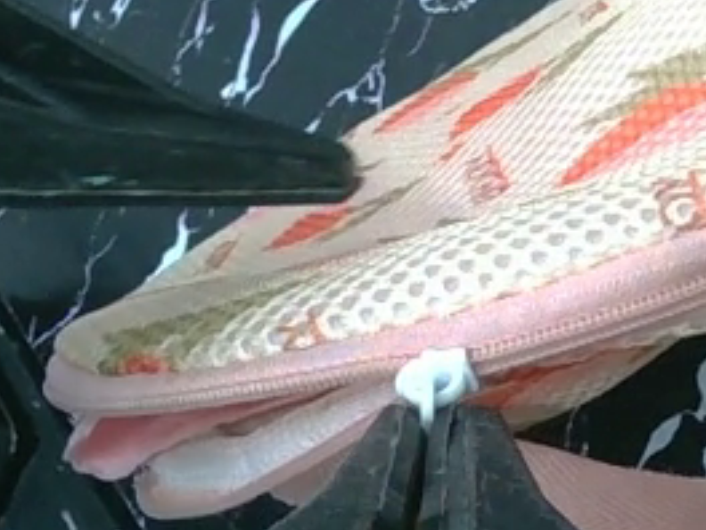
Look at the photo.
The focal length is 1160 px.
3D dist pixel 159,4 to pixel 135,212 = 79 mm.
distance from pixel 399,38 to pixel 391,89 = 16 mm.
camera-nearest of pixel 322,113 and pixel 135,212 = Pixel 322,113.
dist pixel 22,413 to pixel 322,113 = 190 mm.
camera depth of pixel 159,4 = 443 mm.
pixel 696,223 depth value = 133 mm.
